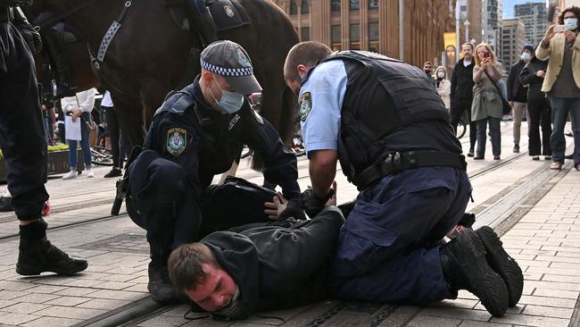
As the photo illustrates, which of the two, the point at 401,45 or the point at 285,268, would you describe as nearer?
the point at 285,268

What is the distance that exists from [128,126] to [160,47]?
992mm

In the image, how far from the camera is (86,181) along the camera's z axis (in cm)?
1127

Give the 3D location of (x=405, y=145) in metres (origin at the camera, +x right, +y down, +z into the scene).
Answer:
(0.57, -0.09, 3.65)

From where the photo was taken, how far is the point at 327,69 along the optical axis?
3.79 m

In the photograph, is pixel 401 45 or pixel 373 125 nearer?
pixel 373 125

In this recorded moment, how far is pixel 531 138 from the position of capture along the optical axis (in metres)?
12.3

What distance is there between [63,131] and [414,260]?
1226 cm

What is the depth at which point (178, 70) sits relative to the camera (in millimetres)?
6320

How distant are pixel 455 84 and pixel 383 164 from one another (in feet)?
35.4

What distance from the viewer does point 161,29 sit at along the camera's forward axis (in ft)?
20.1

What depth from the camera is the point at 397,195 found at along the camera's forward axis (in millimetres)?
3613

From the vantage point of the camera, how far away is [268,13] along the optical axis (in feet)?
23.6

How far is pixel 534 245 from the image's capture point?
4984 millimetres

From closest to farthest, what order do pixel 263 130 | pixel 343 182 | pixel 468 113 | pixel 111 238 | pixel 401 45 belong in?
pixel 263 130 → pixel 111 238 → pixel 343 182 → pixel 468 113 → pixel 401 45

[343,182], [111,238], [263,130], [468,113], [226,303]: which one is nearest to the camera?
[226,303]

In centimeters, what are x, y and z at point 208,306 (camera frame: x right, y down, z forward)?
(-37, 65, 338)

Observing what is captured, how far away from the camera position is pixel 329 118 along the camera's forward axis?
3.70m

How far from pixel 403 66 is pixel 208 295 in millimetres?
1586

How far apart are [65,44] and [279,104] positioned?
7.17ft

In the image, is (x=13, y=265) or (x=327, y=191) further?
(x=13, y=265)

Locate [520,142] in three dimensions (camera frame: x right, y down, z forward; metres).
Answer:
(5.57, -0.51, 18.00)

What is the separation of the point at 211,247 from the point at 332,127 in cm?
85
